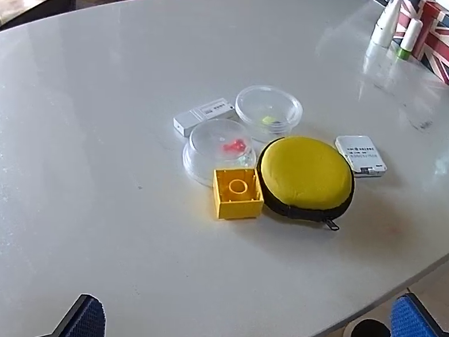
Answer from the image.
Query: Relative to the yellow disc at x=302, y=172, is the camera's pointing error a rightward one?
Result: no
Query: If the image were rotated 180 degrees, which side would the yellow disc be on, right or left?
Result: left
